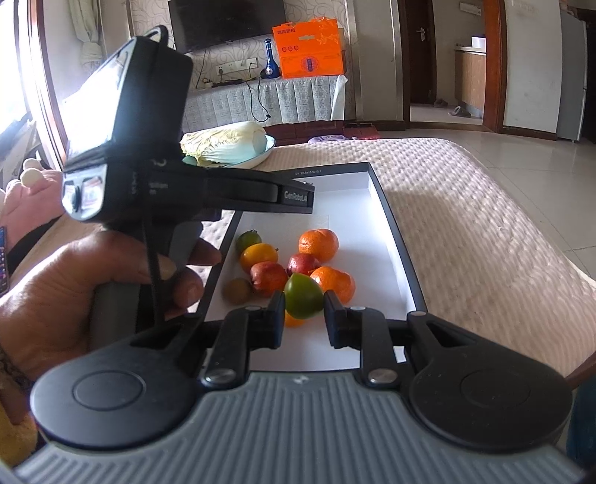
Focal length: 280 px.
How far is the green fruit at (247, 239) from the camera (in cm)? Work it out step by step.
True size ≈ 2.9 cm
Endpoints: (236, 246), (258, 234)
Size in pixels = √((258 − 236)² + (246 − 234)²) = 25 px
Distance from the camera = focal length × true size ÷ size in pixels = 280 × 2.9 ÷ 25 = 32.5 cm
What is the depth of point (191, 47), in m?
1.754
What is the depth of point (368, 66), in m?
1.834
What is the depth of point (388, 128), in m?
2.108
